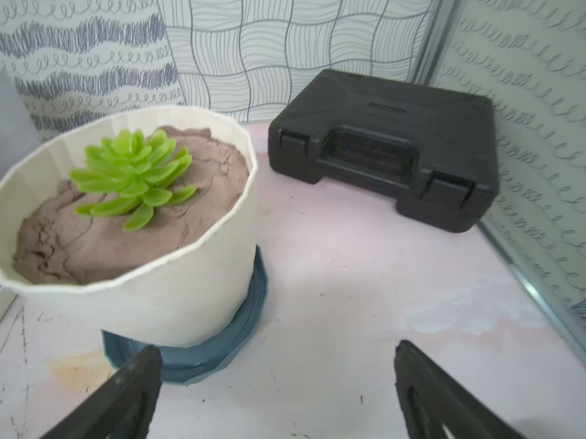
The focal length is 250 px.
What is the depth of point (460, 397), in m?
0.065
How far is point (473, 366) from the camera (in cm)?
18.1
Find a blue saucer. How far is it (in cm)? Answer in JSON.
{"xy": [193, 363], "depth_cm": 18.4}
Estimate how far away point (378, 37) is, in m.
0.379
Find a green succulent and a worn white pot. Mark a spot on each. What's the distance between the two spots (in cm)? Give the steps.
Green succulent: at (132, 169), depth ≈ 13.2 cm
Worn white pot: at (173, 300), depth ≈ 11.5 cm
Offset across the image ≈ 6.7 cm
Depth offset = 13.2 − 11.5 = 1.7 cm
Total distance = √(offset across the image² + depth offset²) = √(6.7² + 1.7²) = 6.9 cm
